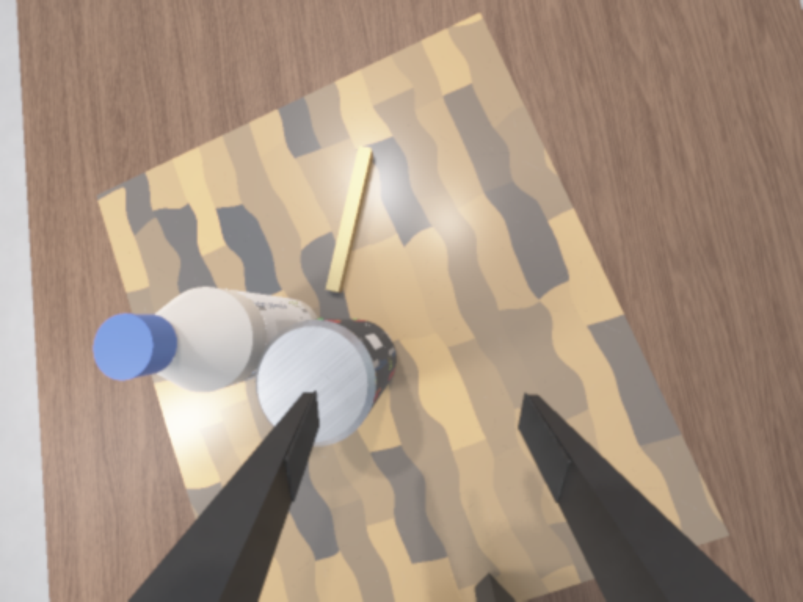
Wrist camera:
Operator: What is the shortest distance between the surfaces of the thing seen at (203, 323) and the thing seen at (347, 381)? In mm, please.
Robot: 5 millimetres.
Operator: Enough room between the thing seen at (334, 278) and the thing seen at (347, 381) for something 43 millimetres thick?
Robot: No.
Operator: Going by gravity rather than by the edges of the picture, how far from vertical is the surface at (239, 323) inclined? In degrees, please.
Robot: 32°.
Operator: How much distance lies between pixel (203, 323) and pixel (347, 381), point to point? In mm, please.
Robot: 84 millimetres.
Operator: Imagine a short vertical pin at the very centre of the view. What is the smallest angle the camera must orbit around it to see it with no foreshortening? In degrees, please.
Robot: 83°.
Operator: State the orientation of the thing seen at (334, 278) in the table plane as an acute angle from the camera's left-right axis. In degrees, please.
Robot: 77°.
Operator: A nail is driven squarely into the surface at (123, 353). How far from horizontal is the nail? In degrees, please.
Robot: 90°.
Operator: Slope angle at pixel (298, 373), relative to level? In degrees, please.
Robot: 0°.
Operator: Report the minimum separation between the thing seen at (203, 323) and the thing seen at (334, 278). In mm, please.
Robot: 26 millimetres.
